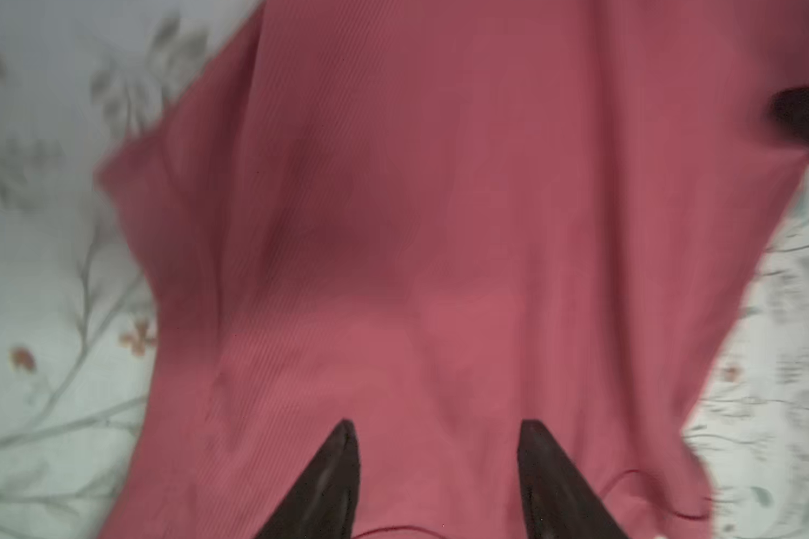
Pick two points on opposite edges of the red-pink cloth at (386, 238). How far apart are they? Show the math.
Actual span ~ 33.3 cm
Edges: (127, 238), (767, 238)
Span in pixels = 767 - 127 = 640 px
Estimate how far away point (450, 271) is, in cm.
16.5
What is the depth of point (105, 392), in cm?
12.8
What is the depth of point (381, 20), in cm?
15.1
